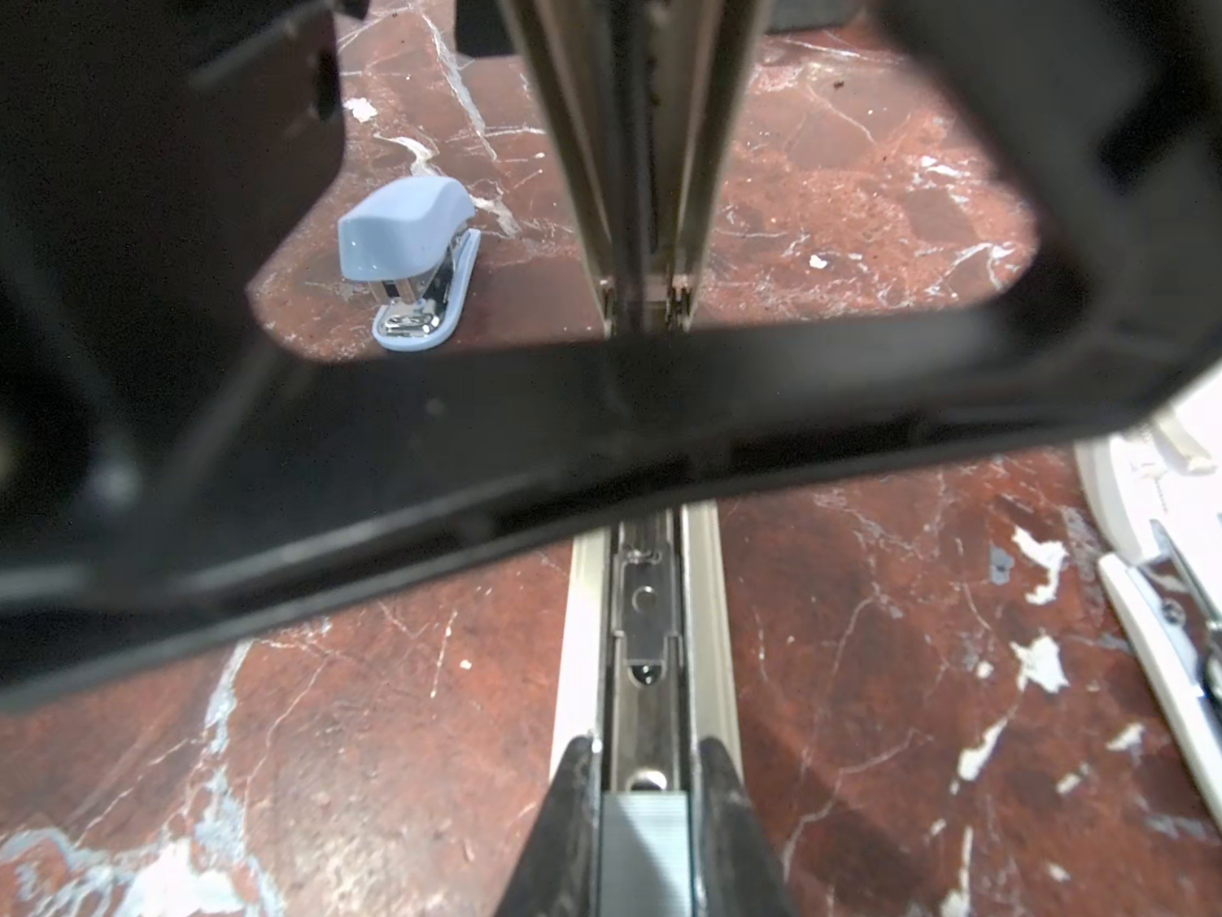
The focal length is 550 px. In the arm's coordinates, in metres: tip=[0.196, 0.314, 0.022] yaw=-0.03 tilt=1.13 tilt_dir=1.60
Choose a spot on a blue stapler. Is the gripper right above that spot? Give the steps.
Blue stapler: at (408, 261)
Where the gripper would land: (631, 764)
Error right in the picture ~ -0.064 m
Error up in the picture ~ 0.124 m
Picture right, in the arm's axes = (cos(yaw), sin(yaw)) = (cos(-0.03), sin(-0.03)) = (1.000, -0.030)
Picture up, in the arm's axes = (-sin(yaw), cos(yaw)) = (0.030, 1.000)
Move = error right * picture right + error up * picture up = -0.064 * (1.000, -0.030) + 0.124 * (0.030, 1.000) = (-0.060, 0.126) m
New position = tip + move = (0.196, 0.314) + (-0.060, 0.126) = (0.136, 0.440) m
Distance to move = sqrt((-0.060)**2 + 0.126**2) = 0.140 m
Lined up (within 0.02 m)? 0.140 >= 0.02, so no
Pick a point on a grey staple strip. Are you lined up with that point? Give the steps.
Grey staple strip: at (645, 853)
Where the gripper would land: (631, 764)
Error right in the picture ~ 0.002 m
Error up in the picture ~ -0.012 m
Picture right, in the arm's axes = (cos(yaw), sin(yaw)) = (cos(-0.03), sin(-0.03)) = (1.000, -0.030)
Picture up, in the arm's axes = (-sin(yaw), cos(yaw)) = (0.030, 1.000)
Move = error right * picture right + error up * picture up = 0.002 * (1.000, -0.030) + (-0.012) * (0.030, 1.000) = (0.002, -0.012) m
New position = tip + move = (0.196, 0.314) + (0.002, -0.012) = (0.198, 0.302) m
Distance to move = sqrt(0.002**2 + (-0.012)**2) = 0.012 m
Lined up (within 0.02 m)? 0.012 < 0.02, so yes
